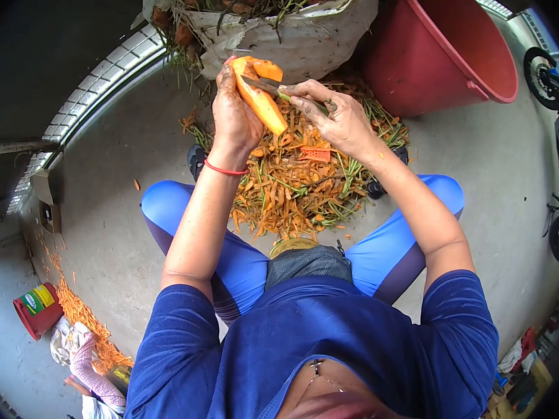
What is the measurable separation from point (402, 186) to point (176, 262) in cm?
33.8

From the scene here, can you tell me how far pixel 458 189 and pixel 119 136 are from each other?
1269 millimetres

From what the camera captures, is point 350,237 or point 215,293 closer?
point 215,293

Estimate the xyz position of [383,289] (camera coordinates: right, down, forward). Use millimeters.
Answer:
(222, 167, 394)

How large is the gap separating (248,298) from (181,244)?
0.205m

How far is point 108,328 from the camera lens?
39.31 inches

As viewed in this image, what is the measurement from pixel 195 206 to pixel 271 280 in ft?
0.816

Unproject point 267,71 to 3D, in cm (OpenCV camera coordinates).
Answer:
(-1.4, -18.8, 25.0)

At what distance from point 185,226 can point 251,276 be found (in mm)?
202

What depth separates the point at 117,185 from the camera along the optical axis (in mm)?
839

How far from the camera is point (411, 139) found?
2.461ft

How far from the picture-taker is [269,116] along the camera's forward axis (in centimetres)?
25.2

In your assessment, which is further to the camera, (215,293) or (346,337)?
(215,293)

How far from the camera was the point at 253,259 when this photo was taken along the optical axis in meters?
0.448

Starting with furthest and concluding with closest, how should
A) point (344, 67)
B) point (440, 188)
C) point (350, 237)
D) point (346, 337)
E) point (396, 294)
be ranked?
1. point (350, 237)
2. point (344, 67)
3. point (396, 294)
4. point (440, 188)
5. point (346, 337)

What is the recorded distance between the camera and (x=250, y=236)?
87.0cm

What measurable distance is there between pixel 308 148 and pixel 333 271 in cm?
42.0

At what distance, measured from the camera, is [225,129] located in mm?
247

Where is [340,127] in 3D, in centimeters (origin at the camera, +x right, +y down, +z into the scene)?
(7.6, -10.1, 24.6)

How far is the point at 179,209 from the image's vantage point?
1.043 feet

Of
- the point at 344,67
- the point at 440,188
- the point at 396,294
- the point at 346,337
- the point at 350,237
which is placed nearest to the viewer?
the point at 346,337

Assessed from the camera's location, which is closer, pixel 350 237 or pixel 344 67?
pixel 344 67

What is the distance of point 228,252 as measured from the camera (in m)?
0.407
